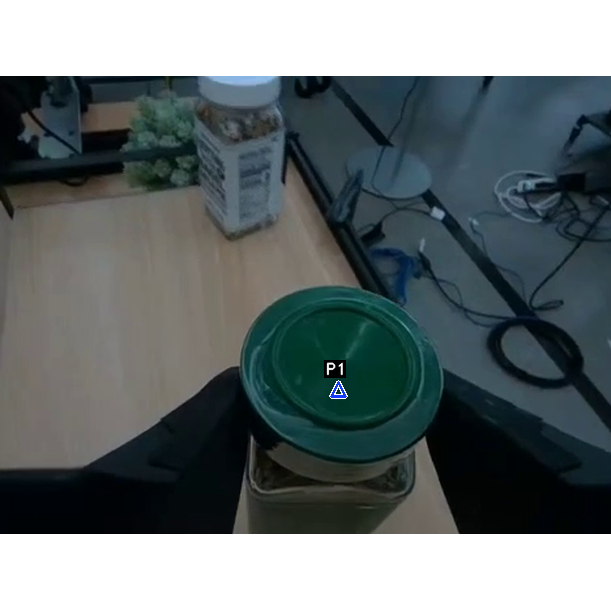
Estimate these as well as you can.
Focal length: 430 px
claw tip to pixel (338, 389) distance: 2.2 centimeters
